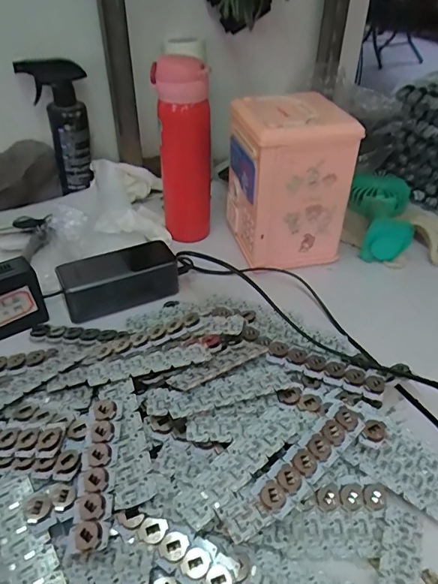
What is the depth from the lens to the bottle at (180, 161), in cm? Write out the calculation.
Opposite edges: (178, 55), (184, 243)
Physical size across the line of sight ≈ 24.9 cm
Size in pixels = √((184 - 178)² + (243 - 55)²) = 188 px
Focal length ≈ 450 px
Depth = focal length × physical size / size in pixels = 450 × 24.9 / 188 = 59.6 cm
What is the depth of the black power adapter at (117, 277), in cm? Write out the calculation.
Opposite edges: (64, 296), (176, 262)
Physical size across the line of sight ≈ 13.6 cm
Size in pixels = √((176 - 64)² + (296 - 262)²) = 117 px
Depth = focal length × physical size / size in pixels = 450 × 13.6 / 117 = 52.3 cm
